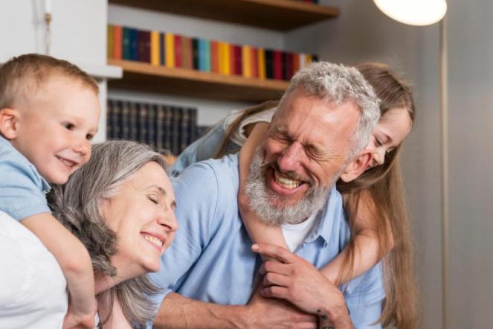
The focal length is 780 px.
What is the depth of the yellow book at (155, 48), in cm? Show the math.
Endpoints: (154, 30), (155, 65)
Actual span ≈ 18.4 cm
Apparent span = √((155 - 154)² + (65 - 30)²) = 35 px
Depth = focal length · actual span / apparent span = 780 · 18.4 / 35 = 410.1 cm
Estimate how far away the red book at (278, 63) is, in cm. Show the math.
Endpoints: (277, 50), (278, 79)
Actual span ≈ 16.9 cm
Apparent span = √((278 - 277)² + (79 - 50)²) = 29 px
Depth = focal length · actual span / apparent span = 780 · 16.9 / 29 = 454.6 cm
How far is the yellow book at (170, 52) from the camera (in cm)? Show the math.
Endpoints: (169, 33), (169, 67)
Actual span ≈ 18.4 cm
Apparent span = 67 - 33 = 34 px
Depth = focal length · actual span / apparent span = 780 · 18.4 / 34 = 422.1 cm
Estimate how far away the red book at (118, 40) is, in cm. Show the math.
Endpoints: (117, 25), (117, 59)
Actual span ≈ 17.5 cm
Apparent span = 59 - 25 = 34 px
Depth = focal length · actual span / apparent span = 780 · 17.5 / 34 = 401.5 cm
